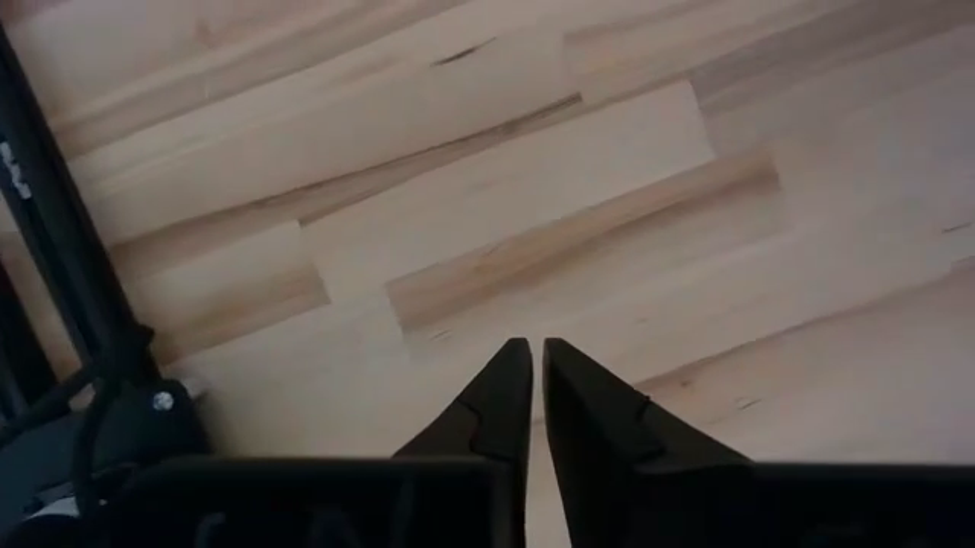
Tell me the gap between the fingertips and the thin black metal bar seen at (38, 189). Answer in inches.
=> 10.9
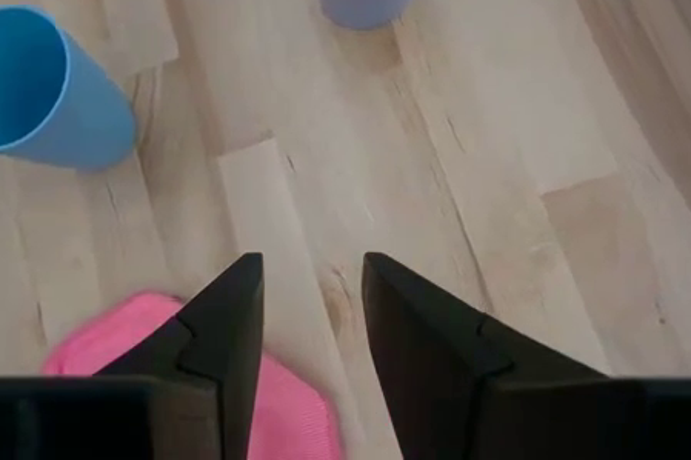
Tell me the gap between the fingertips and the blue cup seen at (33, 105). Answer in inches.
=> 10.9
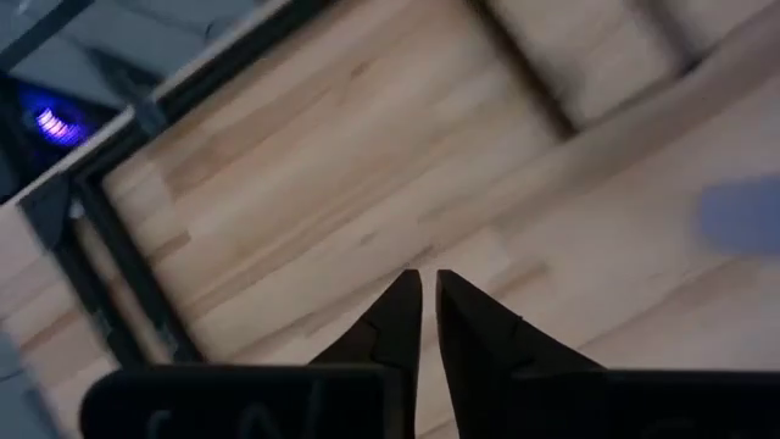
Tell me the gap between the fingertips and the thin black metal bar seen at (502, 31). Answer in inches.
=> 11.7
